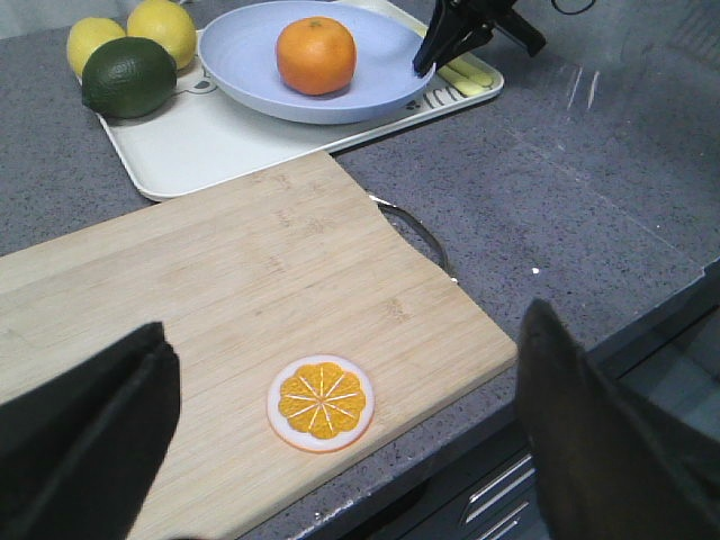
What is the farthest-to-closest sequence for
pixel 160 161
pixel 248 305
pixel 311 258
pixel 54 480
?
pixel 160 161 → pixel 311 258 → pixel 248 305 → pixel 54 480

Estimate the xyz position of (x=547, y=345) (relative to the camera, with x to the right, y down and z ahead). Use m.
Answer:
(0.033, 0.018, 0.097)

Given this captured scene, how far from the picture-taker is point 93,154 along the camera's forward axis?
479 millimetres

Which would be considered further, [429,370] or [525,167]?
[525,167]

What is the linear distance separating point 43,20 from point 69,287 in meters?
0.441

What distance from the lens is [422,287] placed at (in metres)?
0.363

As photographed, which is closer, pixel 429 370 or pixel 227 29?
pixel 429 370

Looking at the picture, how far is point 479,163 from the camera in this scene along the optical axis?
1.596 ft

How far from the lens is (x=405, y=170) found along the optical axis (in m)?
0.477

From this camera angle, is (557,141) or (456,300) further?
(557,141)

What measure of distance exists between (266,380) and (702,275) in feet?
1.042

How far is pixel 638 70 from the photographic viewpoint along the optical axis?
61.2cm

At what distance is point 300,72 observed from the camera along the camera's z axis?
1.609 feet

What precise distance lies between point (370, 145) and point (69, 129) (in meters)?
0.273

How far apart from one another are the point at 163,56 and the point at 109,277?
22.9 centimetres

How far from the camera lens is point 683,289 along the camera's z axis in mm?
390

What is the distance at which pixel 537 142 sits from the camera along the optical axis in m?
0.512

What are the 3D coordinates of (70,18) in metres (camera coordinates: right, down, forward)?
(-0.342, -0.266, 0.654)

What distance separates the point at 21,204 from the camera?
1.415 feet

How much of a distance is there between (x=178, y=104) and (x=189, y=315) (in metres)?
0.271

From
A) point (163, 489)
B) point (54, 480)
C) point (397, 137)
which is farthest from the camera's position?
point (397, 137)

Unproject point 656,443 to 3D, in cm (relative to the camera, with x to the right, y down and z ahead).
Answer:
(3.8, 2.6, 7.2)

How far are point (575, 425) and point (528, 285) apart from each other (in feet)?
1.024
